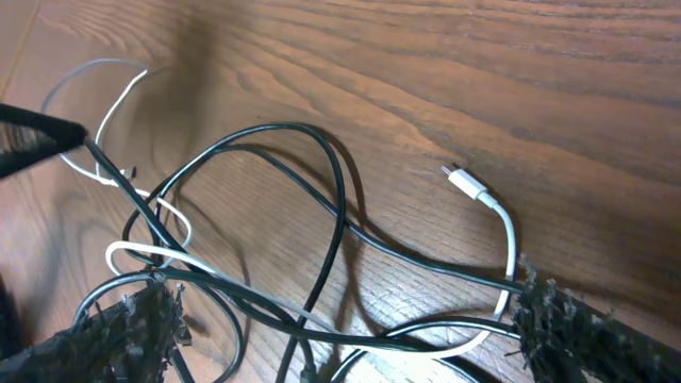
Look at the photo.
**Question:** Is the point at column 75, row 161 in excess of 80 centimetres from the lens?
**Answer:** No

